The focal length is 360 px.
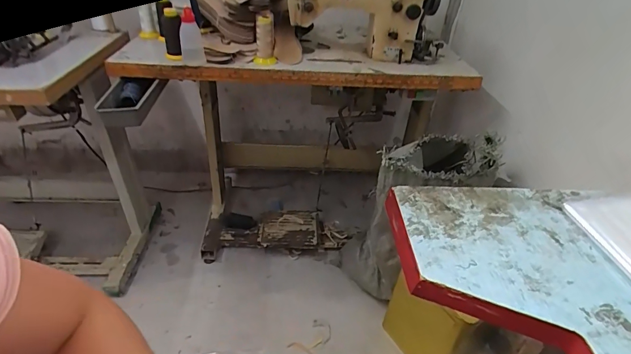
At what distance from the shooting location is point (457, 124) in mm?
1271

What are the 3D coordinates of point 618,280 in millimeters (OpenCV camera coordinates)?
(363, 124, 432)

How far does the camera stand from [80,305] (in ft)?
1.045

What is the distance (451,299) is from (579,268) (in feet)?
0.561

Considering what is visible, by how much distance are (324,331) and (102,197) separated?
0.930 m

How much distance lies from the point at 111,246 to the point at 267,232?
62.9cm

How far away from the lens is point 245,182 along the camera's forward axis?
1.695 metres

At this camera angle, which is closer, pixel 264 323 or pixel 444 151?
pixel 444 151

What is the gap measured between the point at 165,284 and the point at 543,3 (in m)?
1.462

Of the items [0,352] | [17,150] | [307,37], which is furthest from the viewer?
[17,150]

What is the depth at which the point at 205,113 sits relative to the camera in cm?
124.2

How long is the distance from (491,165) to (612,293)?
0.467 meters

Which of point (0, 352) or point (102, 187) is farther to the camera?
point (102, 187)

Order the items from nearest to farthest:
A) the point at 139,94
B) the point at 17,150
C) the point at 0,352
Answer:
the point at 0,352, the point at 139,94, the point at 17,150

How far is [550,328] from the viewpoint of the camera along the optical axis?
38.7 centimetres

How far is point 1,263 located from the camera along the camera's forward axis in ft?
0.836

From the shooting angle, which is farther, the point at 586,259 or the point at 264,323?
the point at 264,323

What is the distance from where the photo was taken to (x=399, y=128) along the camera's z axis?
153.7cm

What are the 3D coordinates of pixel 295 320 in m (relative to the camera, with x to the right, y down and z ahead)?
(-0.065, 0.464, 1.167)

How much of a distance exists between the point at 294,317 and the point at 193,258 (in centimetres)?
44.0

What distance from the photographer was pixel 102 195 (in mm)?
1322

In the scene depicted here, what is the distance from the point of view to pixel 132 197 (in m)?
1.272

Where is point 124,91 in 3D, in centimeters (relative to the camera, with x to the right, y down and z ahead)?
(-46.7, -20.9, 88.5)
